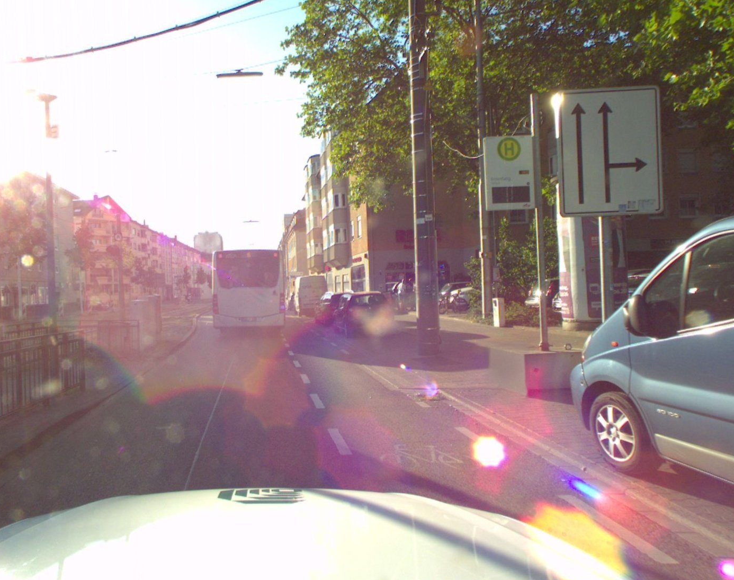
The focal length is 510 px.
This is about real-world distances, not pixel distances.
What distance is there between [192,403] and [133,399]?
3.00 feet

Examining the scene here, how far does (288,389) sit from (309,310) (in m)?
23.9

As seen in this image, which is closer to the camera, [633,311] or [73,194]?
[633,311]

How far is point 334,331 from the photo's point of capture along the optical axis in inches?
775

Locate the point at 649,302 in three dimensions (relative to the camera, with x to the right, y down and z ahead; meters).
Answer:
(1.98, 0.09, 4.33)

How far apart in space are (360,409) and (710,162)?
123 ft

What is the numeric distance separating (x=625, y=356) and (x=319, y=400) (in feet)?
12.9

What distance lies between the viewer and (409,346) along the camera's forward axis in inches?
542

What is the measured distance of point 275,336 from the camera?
1813 centimetres

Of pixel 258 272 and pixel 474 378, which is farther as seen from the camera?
pixel 258 272

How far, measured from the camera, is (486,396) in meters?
7.60

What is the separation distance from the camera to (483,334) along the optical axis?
15160 mm

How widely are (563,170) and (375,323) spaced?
10.3m

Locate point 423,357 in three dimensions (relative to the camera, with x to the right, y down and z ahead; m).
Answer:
(1.08, 1.42, 11.45)

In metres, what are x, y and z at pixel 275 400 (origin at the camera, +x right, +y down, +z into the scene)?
(-1.34, 1.56, 7.19)

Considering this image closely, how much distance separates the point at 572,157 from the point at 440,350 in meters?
5.78

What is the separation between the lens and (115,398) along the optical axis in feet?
22.8

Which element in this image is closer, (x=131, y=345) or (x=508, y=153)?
(x=508, y=153)

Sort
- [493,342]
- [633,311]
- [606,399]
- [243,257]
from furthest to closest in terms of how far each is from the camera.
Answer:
[243,257]
[493,342]
[606,399]
[633,311]

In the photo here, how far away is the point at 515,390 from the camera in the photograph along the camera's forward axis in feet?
25.4

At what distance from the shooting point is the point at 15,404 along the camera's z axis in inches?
214

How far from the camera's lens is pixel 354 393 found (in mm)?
7825

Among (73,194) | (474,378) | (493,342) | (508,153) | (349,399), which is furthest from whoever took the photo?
(73,194)
